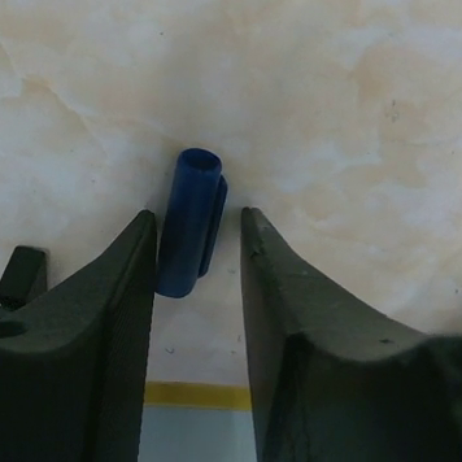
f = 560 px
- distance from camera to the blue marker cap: 13.5 cm
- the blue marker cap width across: 1.4 cm
